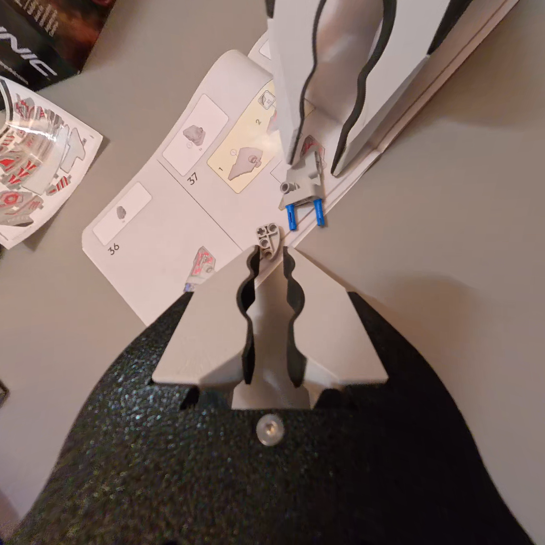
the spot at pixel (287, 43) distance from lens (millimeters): 105
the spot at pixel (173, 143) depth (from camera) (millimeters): 178
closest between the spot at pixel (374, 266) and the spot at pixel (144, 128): spot at pixel (374, 266)
